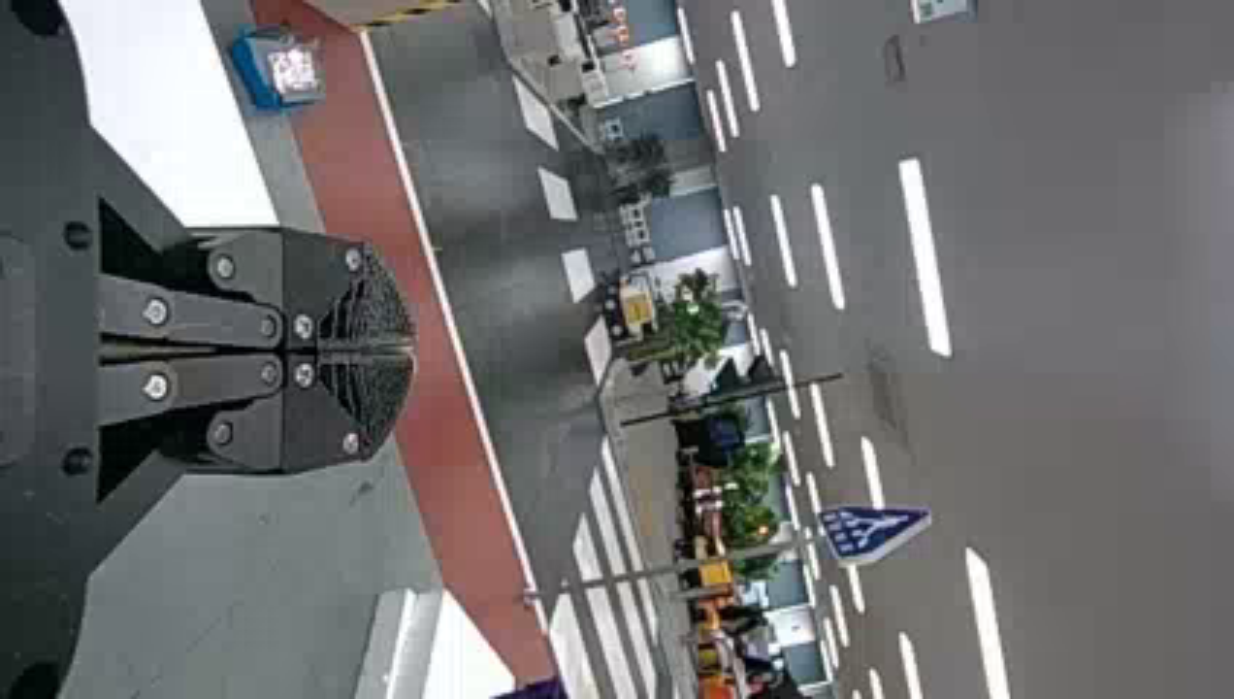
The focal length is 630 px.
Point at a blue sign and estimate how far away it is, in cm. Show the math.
Location: (868, 531)
Edges: (828, 535), (912, 535)
Apparent span = 912 - 828 = 84 px
Real span ≈ 37.2 cm
Distance from the camera = focal length * real span / apparent span = 630 * 37.2 / 84 = 279.0 cm
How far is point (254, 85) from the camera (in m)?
1.917
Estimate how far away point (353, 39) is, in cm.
285.8
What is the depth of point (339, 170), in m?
2.438
